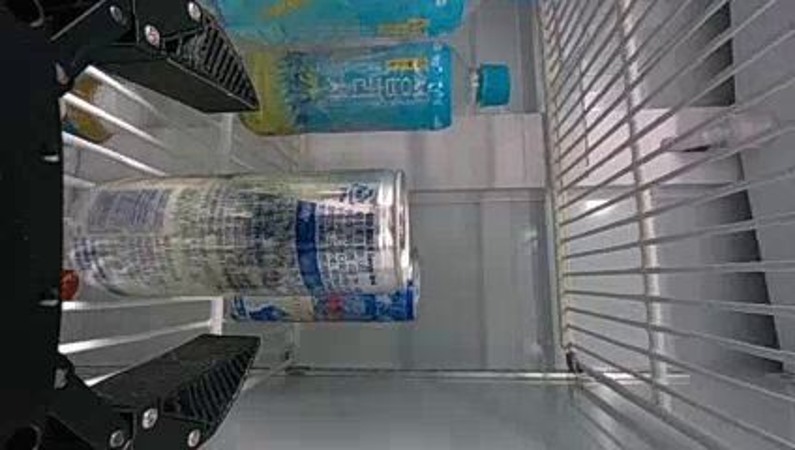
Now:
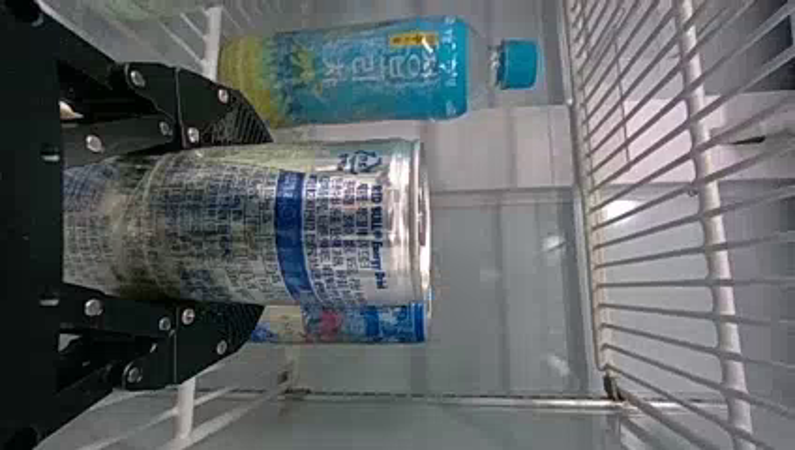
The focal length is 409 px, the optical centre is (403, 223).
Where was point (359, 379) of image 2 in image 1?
[353, 357]
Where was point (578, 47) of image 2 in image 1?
[551, 61]
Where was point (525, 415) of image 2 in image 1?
[499, 385]
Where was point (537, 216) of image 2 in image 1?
[511, 213]
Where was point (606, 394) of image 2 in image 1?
[568, 368]
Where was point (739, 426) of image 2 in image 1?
[659, 382]
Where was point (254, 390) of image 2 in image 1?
[260, 367]
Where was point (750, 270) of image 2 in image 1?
[694, 261]
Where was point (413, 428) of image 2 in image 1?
[403, 395]
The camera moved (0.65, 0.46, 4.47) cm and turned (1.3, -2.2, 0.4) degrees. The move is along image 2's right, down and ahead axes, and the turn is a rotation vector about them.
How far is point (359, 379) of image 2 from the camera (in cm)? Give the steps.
Same point in image 1: (353, 357)
Lens distortion: small
With the camera's turn undone = (353, 357) rotated by (-1.3, 2.2, -0.4) degrees = (370, 367)
Shift in y = 367 - 379 = -12 px
Pixels from centre = 367 - 223 = 144 px
Depth = (focal length × move down - pixels from centre × move ahead) / shift = (409 × 0.46 - 144 × 4.47) / (-12) = (188.14 - 643.68) / (-12) = -455.54 / (-12) = 38.0 cm
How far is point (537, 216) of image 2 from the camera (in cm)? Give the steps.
Same point in image 1: (511, 213)
Lens distortion: small
With the camera's turn undone = (511, 213) rotated by (-1.3, 2.2, -0.4) degrees = (528, 221)
Shift in x = 528 - 537 = -9 px, too small to triangulate
Estimated depth ≈ 39.6 cm
